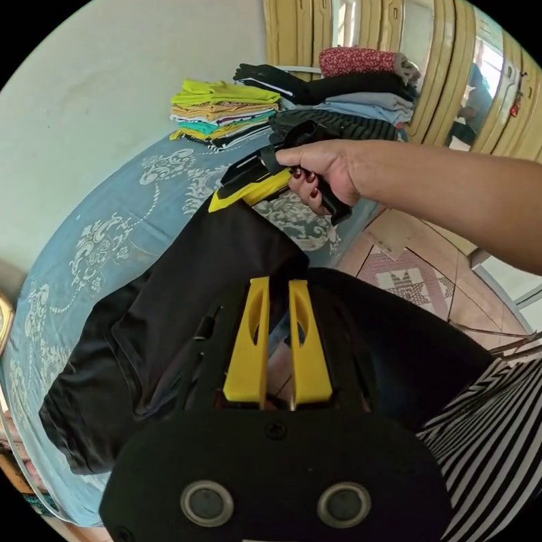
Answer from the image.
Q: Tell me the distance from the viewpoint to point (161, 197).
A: About 617 mm.
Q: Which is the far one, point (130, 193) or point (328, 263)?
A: Point (130, 193).
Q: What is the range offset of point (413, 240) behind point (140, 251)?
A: About 680 mm.
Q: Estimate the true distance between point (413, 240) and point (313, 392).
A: About 1547 mm.
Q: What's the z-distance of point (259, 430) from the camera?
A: About 44 mm.
